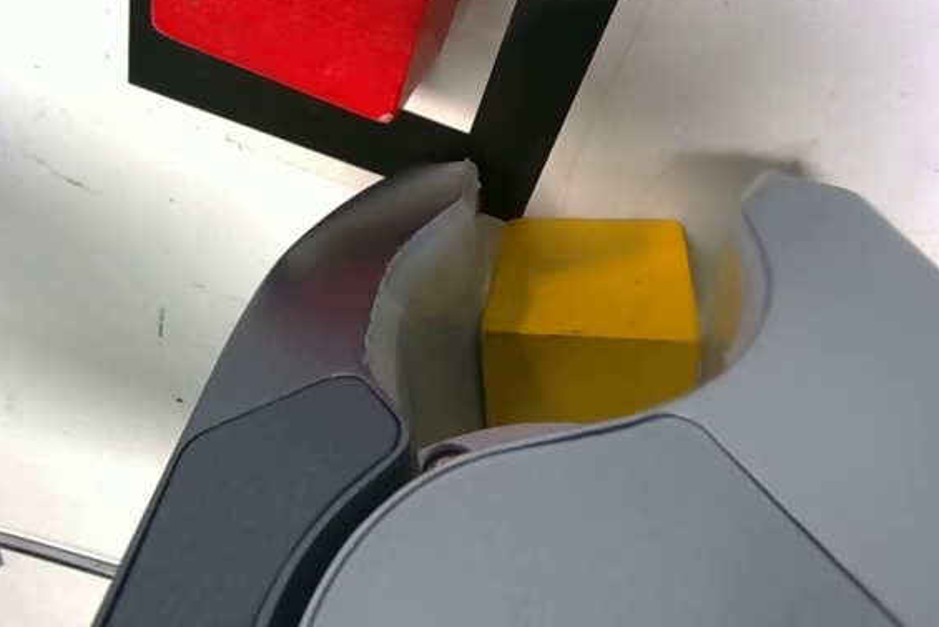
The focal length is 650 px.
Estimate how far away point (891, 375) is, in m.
0.065
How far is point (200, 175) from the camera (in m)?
0.161
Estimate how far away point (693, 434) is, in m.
0.061
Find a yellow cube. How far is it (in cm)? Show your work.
Location: (592, 335)
Edge pixels: (482, 322), (697, 322)
Apparent size = 697 - 482 = 215 px
True size ≈ 3.9 cm
Distance from the camera = focal length * true size / apparent size = 650 * 3.9 / 215 = 11.8 cm
